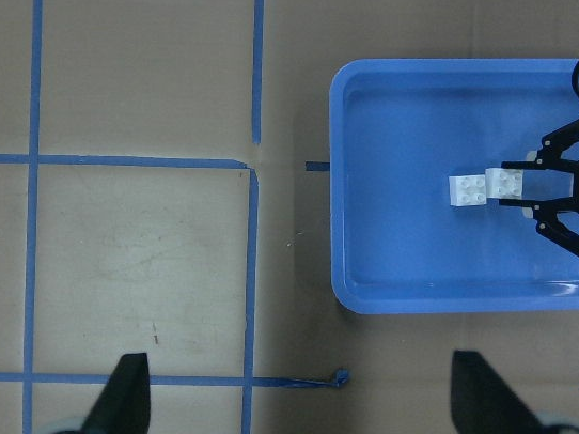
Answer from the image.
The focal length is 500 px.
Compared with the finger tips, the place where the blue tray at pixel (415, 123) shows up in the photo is higher.
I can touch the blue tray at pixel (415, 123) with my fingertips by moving 15 centimetres to the right, 7 centimetres up and 40 centimetres forward.
